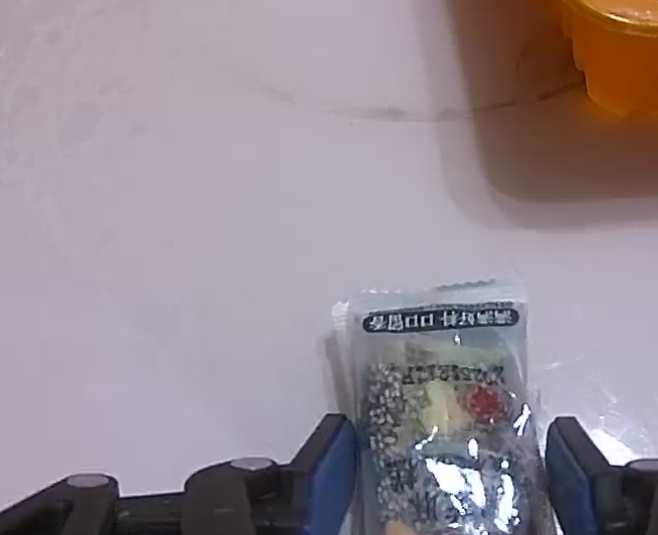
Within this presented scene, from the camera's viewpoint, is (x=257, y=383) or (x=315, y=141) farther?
(x=315, y=141)

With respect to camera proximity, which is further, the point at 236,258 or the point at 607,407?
the point at 236,258

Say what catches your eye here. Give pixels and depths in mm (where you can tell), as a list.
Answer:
- clear snack packet [448, 449]
- white table [71, 117]: 239 mm

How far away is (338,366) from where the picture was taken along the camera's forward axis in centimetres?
19.2

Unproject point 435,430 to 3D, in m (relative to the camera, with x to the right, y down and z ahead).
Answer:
(0.021, 0.034, 0.151)

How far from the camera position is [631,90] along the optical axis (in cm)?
21.0

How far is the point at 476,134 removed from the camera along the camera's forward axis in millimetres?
227

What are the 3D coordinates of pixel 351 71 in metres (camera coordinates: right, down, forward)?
(0.006, -0.064, 0.242)

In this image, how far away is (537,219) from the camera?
8.29 inches

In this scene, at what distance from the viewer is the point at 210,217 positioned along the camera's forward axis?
217 millimetres

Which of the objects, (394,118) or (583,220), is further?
(394,118)

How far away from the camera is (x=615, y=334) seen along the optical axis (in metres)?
0.192

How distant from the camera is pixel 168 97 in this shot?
0.241m

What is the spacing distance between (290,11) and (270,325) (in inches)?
4.79

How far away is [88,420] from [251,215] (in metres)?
0.074

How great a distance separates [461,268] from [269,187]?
2.41 inches

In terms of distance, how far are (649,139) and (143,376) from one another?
0.559 feet

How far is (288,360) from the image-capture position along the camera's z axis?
194mm
